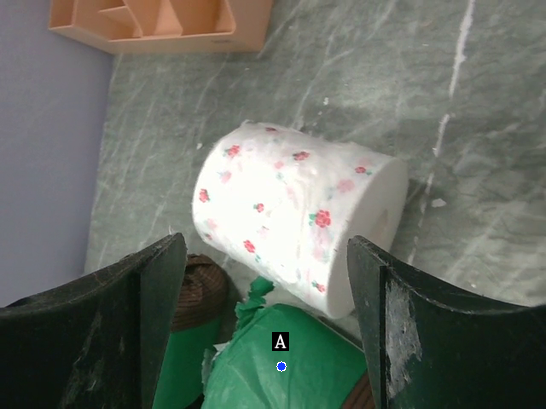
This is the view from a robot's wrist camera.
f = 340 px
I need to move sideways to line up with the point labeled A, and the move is 0.5cm to the right.
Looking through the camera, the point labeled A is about 20.8cm away.
